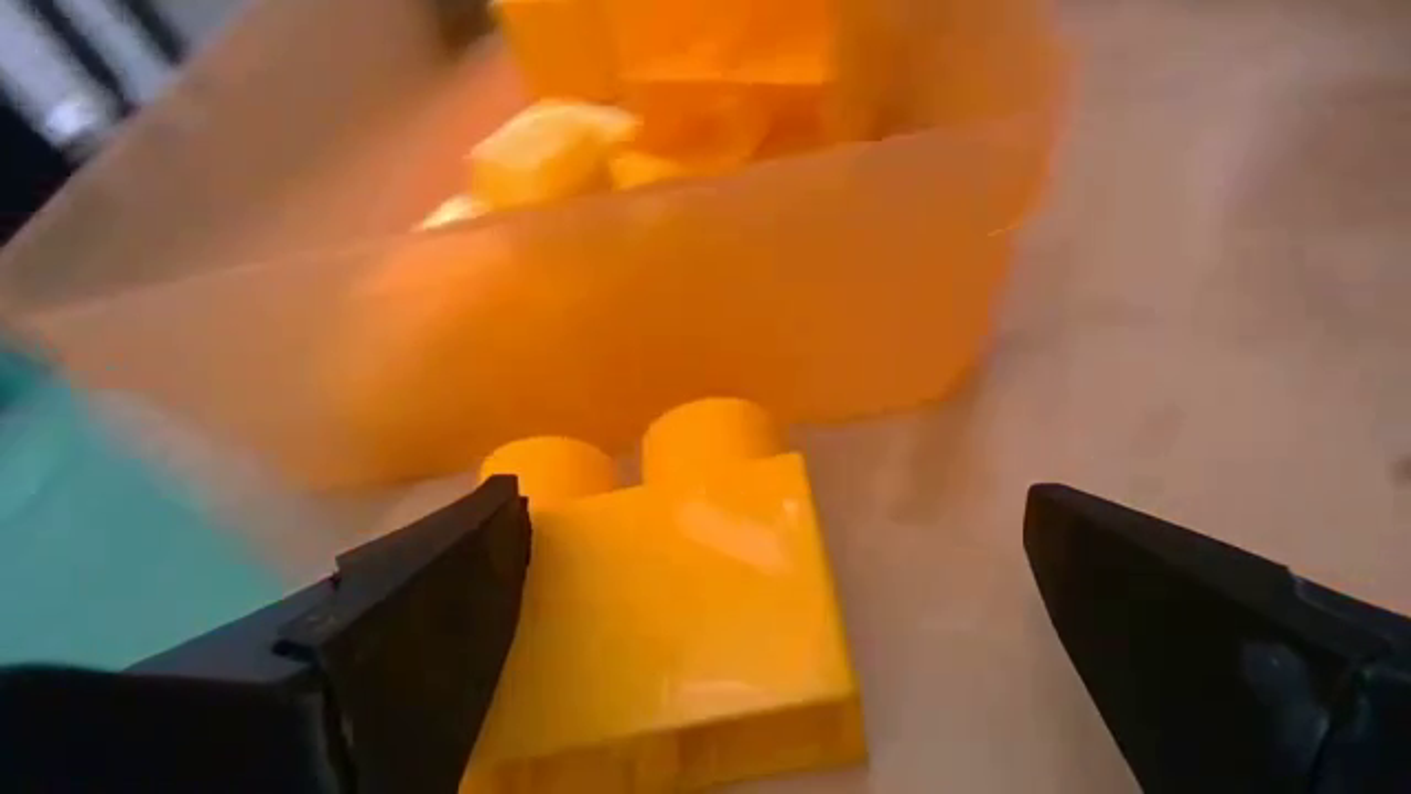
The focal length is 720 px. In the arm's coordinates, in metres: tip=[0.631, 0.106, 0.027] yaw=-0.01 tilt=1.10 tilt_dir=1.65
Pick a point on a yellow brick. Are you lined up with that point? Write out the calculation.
Yellow brick: at (660, 607)
Spot straight below the gripper: (776, 528)
Offset right in the image ≈ -0.017 m
Offset up in the image ≈ -0.012 m
Image right, in the arm's axes = (cos(yaw), sin(yaw)) = (cos(-0.01), sin(-0.01)) = (1.000, -0.010)
Image up, in the arm's axes = (-sin(yaw), cos(yaw)) = (0.010, 1.000)
Move = offset right × image right + offset up × image up = -0.017 × (1.000, -0.010) + (-0.012) × (0.010, 1.000) = (-0.017, -0.012) m
Target = tip + move = (0.631, 0.106) + (-0.017, -0.012) = (0.614, 0.094) m
Length of the move = √((-0.017)² + (-0.012)²) = 0.021 m
Lined up (within 0.02 m)? 0.021 ≥ 0.02, so no
